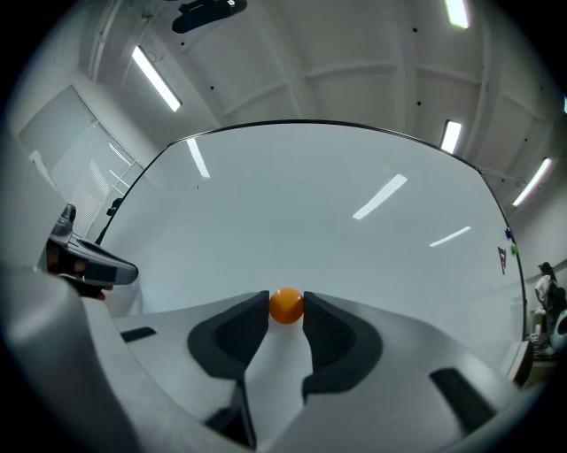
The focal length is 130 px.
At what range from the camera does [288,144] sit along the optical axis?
248 millimetres

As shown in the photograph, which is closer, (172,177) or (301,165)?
(301,165)

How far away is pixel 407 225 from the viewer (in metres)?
0.132

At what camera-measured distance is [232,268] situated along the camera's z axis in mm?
134

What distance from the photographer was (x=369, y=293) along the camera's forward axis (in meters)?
0.105

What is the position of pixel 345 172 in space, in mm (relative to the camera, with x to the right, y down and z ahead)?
(92, -81, 186)

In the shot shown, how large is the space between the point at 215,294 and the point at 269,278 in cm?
6.1

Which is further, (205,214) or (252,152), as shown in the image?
(252,152)

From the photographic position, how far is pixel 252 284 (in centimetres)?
12.3

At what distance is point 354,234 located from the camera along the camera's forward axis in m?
0.137

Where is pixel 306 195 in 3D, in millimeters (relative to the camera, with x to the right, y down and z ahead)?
(29, -41, 171)

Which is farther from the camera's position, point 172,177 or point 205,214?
point 172,177

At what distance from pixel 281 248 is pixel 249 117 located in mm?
3053

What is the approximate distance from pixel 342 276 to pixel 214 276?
0.433ft

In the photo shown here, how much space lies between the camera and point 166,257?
151mm

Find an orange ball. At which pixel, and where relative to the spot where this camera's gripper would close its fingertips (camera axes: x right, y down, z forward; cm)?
[287,305], offset (0.9, 1.1, -0.8)

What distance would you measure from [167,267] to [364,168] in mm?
327

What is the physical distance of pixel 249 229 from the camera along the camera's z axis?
156 mm
